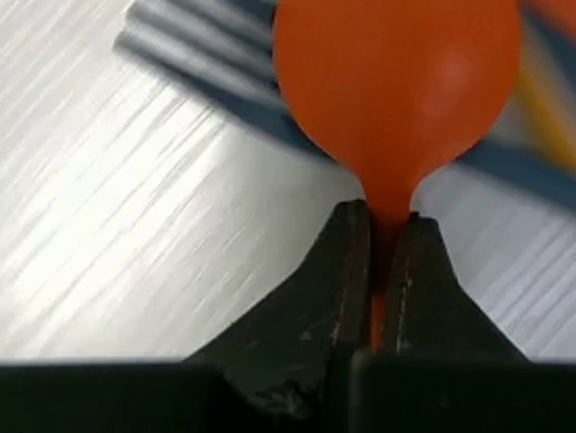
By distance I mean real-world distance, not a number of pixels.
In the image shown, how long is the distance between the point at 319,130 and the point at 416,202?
33mm

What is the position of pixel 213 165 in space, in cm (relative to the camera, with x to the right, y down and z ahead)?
(-1.3, -0.9, 15.2)

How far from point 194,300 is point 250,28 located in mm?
52

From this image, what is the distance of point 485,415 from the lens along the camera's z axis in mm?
32

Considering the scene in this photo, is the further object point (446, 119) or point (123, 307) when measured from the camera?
point (123, 307)

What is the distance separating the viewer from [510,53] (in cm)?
12.2

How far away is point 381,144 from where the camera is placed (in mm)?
125

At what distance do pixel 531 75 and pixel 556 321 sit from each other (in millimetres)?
50

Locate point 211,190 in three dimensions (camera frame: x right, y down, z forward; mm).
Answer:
(-14, -5, 154)

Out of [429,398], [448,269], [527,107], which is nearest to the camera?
[429,398]

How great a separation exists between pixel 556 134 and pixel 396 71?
41 mm

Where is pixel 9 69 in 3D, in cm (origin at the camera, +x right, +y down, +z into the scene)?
(-4.8, -2.6, 14.9)

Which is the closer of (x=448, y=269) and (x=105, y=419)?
(x=105, y=419)

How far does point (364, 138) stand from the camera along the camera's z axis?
125 millimetres

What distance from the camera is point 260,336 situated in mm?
91

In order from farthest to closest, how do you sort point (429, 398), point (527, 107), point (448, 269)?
1. point (527, 107)
2. point (448, 269)
3. point (429, 398)

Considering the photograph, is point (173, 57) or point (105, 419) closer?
point (105, 419)

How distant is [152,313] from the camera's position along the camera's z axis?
0.16 m

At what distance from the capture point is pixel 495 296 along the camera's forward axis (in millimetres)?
157

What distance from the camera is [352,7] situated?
0.394ft

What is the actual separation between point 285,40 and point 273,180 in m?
0.03

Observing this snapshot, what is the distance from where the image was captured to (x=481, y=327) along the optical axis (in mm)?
90

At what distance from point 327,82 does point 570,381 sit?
0.10 meters
